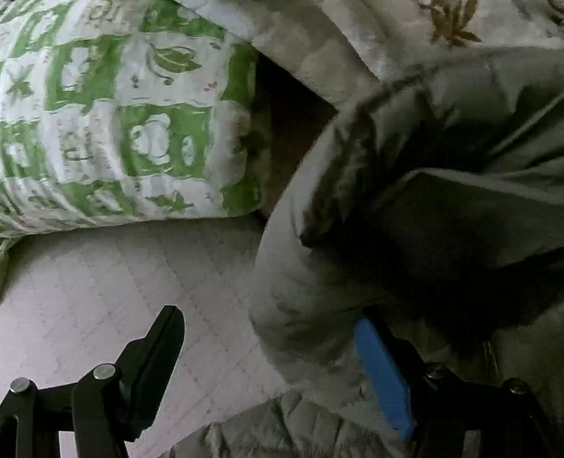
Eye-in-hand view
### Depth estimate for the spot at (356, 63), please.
Looks like 0.153 m.

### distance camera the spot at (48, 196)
About 0.148 m from the camera.

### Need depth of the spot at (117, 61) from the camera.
0.115 m.

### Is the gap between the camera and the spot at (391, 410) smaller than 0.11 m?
yep

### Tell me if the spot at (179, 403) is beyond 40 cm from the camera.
nope

